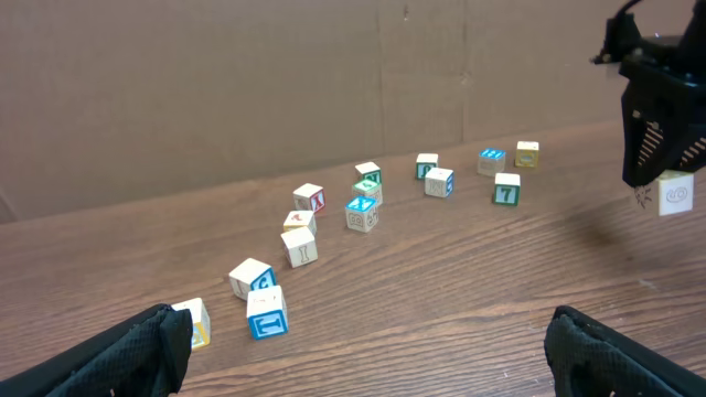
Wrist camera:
Not the length, the width: how wide is the lettered cube near 268,323?

approx. 1.3 in

At what distance from the camera does the yellow cube near 527,148 appear?

approx. 21.2 in

Determine the physical width of the white cube near 300,243.

approx. 1.2 in

